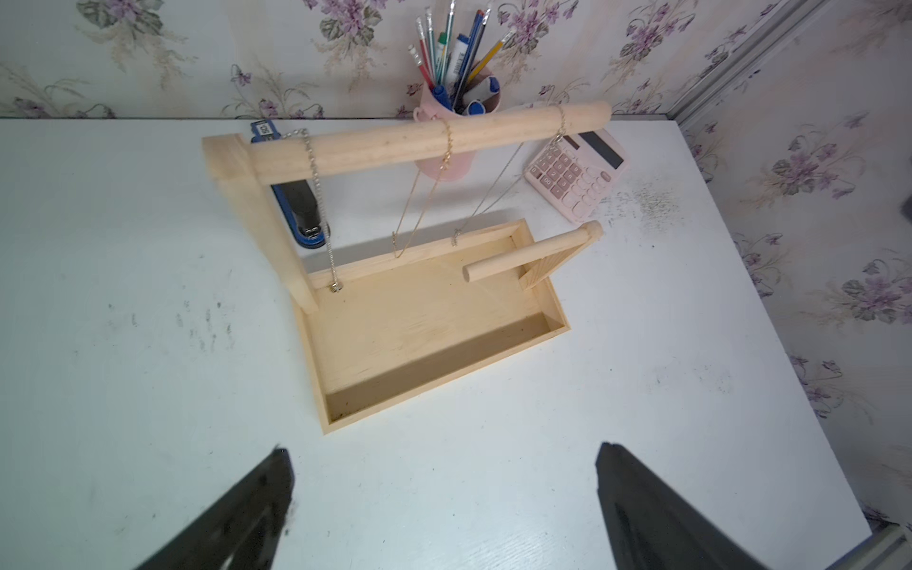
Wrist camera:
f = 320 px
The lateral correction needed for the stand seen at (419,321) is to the left.
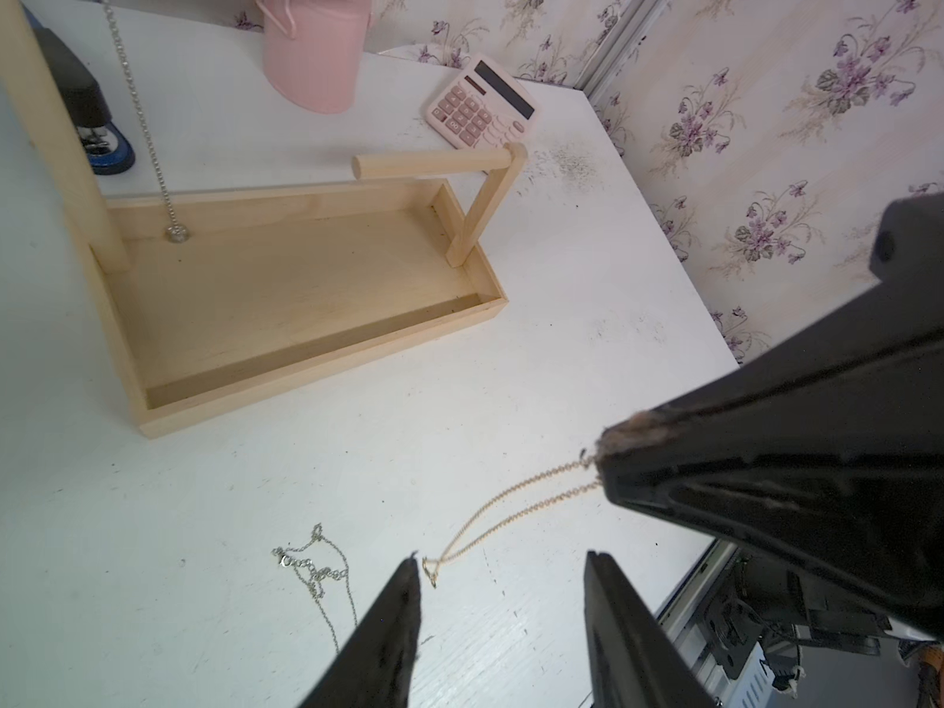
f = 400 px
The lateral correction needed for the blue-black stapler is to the left.
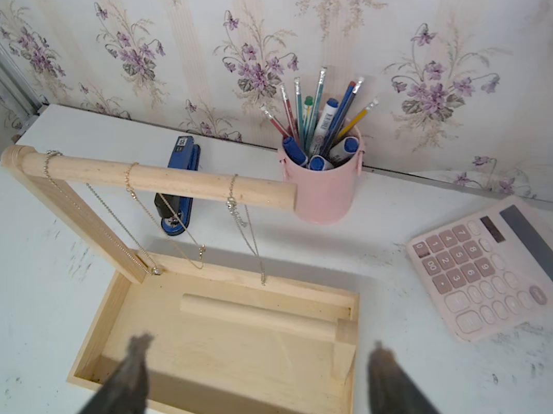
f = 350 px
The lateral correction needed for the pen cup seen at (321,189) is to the right.
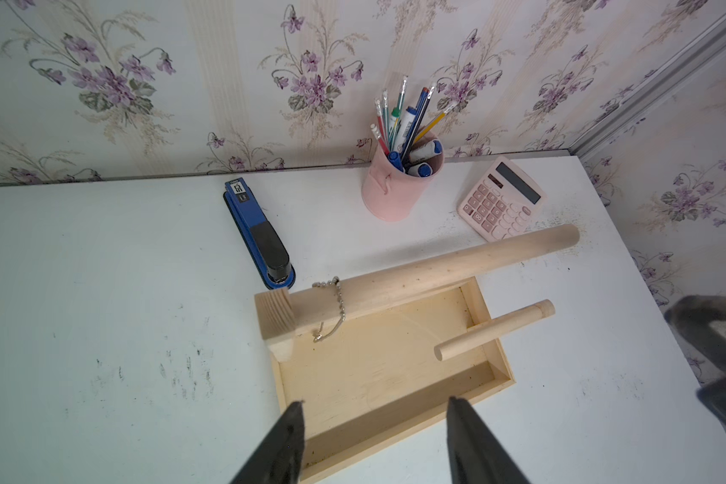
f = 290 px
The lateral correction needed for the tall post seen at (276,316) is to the left.
